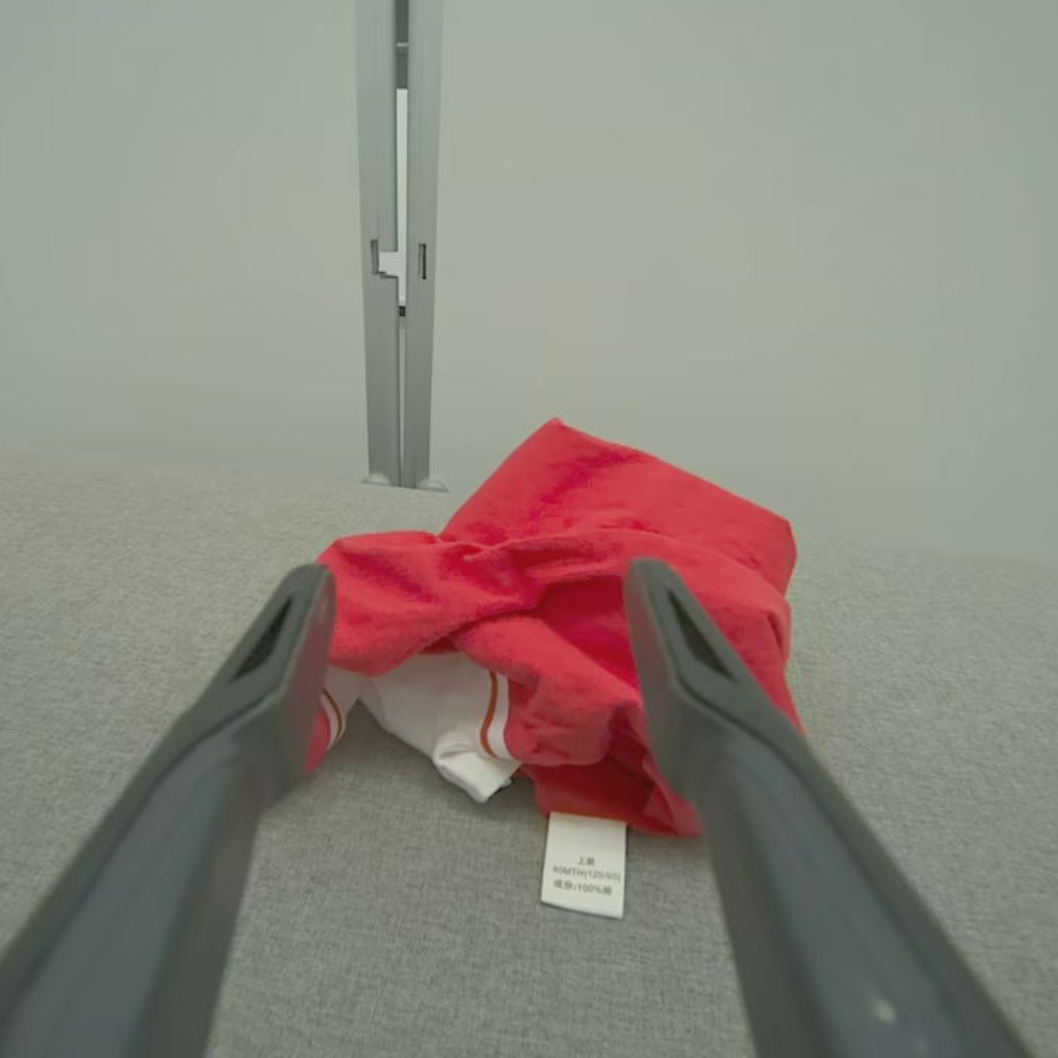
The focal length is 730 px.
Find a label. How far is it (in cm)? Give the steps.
Location: (584, 864)
Endpoints: (580, 913), (591, 817)
Apparent span = √((591 − 580)² + (913 − 817)²) = 97 px
Real span ≈ 3.1 cm
Distance = focal length × real span ÷ apparent span = 730 × 3.1 ÷ 97 = 23.3 cm
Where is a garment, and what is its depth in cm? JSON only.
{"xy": [541, 588], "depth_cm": 25.1}
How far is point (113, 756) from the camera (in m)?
0.276
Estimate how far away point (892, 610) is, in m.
0.400
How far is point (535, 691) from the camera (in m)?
0.233
